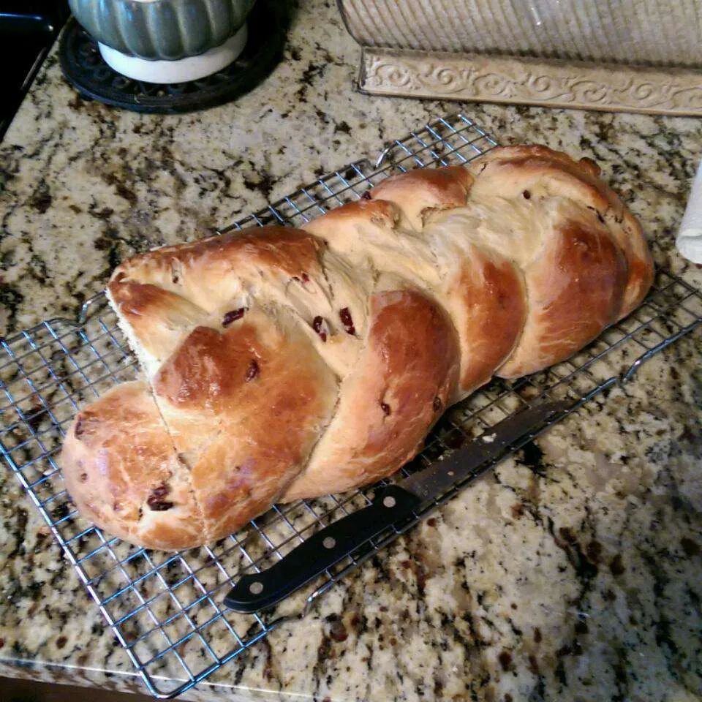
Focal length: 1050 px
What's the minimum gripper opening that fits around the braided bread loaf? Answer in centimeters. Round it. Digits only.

14

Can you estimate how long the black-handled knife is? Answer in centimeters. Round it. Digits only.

22

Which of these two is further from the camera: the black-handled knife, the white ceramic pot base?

white ceramic pot base

